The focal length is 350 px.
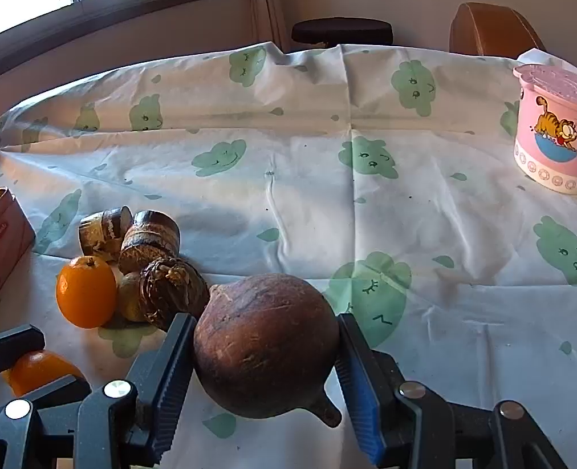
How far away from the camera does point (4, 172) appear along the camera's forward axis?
33.3 centimetres

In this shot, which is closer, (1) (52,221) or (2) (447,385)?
(2) (447,385)

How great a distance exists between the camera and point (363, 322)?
156mm

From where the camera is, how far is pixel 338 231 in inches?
7.98

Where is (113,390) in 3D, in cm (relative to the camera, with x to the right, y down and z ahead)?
(-4.2, 3.8, 7.1)

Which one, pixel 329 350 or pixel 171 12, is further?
pixel 171 12

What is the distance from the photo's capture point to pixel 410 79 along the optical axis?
0.303 metres

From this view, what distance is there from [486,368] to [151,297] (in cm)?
15.7

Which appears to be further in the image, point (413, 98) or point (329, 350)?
point (413, 98)

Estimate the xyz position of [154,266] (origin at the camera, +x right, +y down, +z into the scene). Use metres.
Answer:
(-0.063, 0.015, 0.156)

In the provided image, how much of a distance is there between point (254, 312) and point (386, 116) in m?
0.269

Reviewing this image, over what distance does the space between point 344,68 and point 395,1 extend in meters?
2.115

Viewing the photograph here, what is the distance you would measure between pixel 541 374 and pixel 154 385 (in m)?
0.164

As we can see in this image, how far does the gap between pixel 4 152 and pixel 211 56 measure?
32.5 cm

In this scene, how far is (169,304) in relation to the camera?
0.490ft

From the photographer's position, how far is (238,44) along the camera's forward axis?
1.948 meters

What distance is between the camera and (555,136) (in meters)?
0.202

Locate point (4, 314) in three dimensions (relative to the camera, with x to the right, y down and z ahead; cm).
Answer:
(-18.4, 5.4, 16.9)

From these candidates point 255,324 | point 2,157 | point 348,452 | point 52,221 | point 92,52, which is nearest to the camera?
point 255,324

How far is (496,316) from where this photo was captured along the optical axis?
0.499ft

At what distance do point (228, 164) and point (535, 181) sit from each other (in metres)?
0.261

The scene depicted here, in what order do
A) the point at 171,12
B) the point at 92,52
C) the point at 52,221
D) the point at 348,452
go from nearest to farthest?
the point at 348,452
the point at 52,221
the point at 92,52
the point at 171,12

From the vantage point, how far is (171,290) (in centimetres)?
15.0
